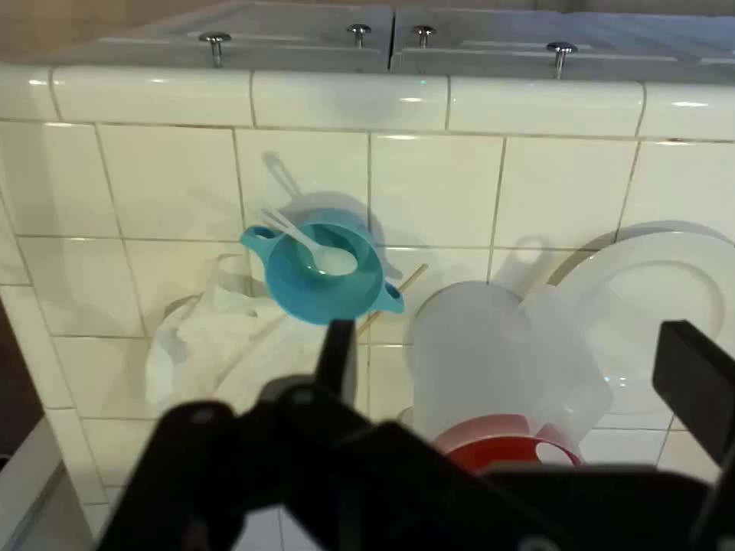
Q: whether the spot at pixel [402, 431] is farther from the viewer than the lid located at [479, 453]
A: No
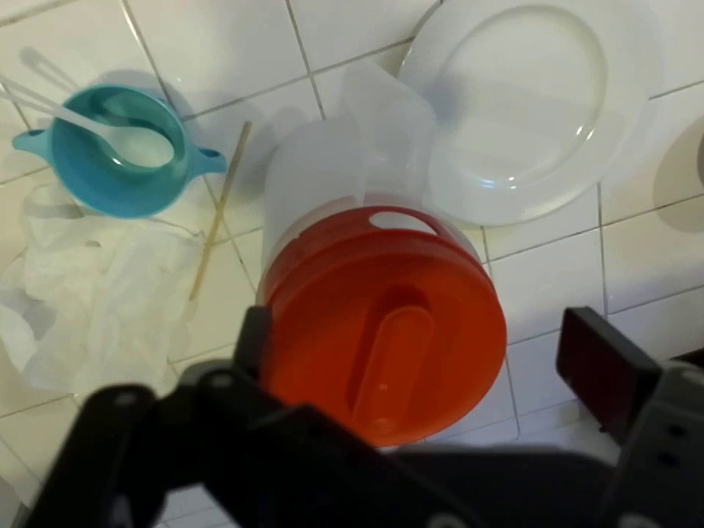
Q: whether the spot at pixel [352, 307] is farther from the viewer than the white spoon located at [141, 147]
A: No
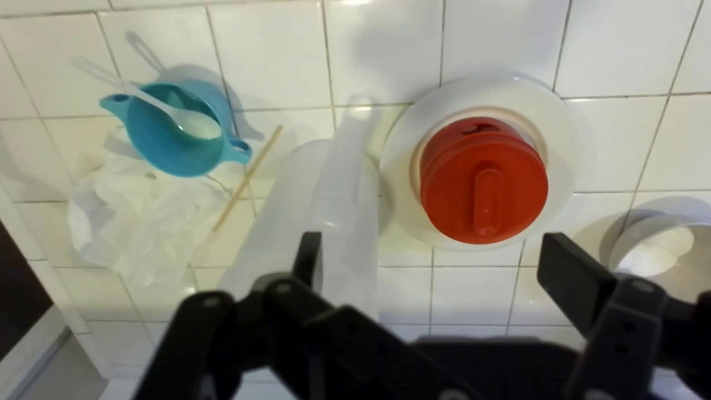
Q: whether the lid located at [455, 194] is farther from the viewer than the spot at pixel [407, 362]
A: Yes
